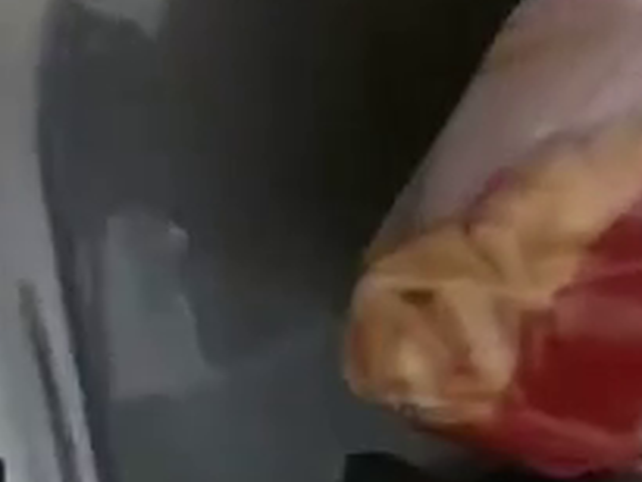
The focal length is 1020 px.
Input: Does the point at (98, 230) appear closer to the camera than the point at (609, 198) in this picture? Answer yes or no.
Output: no
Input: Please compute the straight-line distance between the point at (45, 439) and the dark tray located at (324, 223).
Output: around 6 cm
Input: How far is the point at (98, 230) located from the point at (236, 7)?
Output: around 4 cm
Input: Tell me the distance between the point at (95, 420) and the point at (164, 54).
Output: around 6 cm
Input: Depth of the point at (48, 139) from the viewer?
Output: around 15 cm
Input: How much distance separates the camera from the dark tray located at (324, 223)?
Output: around 18 cm
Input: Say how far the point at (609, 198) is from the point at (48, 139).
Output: around 8 cm
